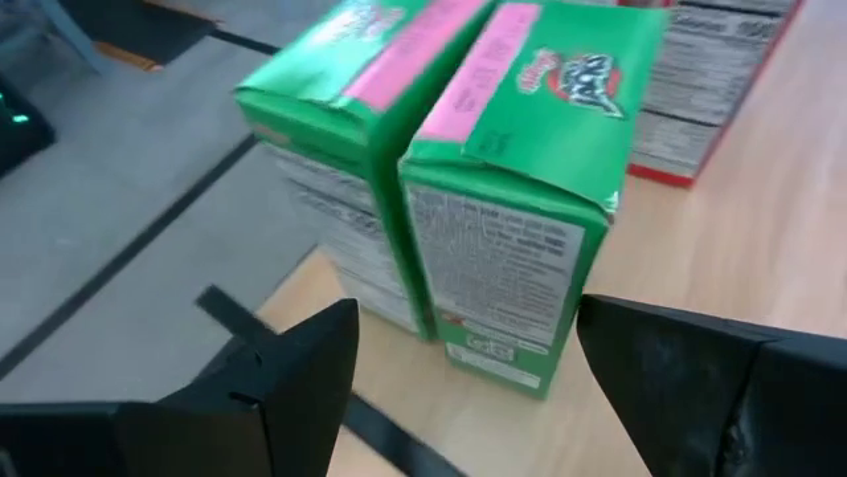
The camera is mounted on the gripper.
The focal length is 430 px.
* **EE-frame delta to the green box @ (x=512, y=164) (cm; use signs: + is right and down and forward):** (1, -4, -2)
